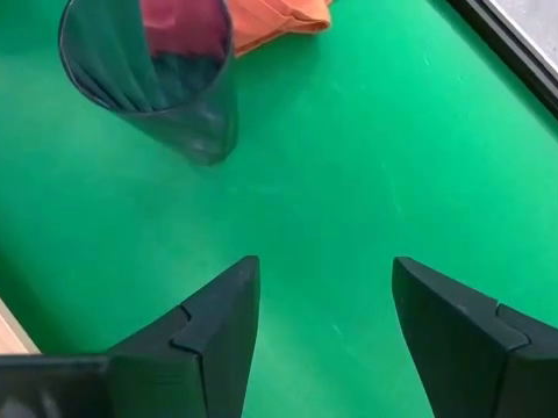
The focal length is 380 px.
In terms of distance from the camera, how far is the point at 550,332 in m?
0.060

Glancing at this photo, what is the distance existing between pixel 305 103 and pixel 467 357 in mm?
326

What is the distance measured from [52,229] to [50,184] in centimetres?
4.2

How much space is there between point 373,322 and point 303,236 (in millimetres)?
99

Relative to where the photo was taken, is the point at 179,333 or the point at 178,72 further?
the point at 178,72

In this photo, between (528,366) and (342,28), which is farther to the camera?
(342,28)

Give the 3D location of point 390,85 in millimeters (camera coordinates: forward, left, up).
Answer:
(367, -110, 122)

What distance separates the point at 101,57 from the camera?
0.239 metres

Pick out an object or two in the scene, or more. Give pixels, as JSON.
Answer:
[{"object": "purple cup", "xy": [157, 70]}]

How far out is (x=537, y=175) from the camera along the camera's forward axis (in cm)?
34.9

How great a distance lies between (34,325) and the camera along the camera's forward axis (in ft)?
1.103

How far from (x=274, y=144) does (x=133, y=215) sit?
0.476 ft

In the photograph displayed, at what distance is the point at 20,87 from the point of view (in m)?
0.373

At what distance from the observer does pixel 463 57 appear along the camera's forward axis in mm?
370

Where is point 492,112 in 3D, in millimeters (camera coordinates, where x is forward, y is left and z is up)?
(360, -212, 96)

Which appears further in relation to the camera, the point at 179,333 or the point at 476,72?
the point at 476,72

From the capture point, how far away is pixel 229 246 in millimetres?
345

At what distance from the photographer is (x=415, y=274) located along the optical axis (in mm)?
88
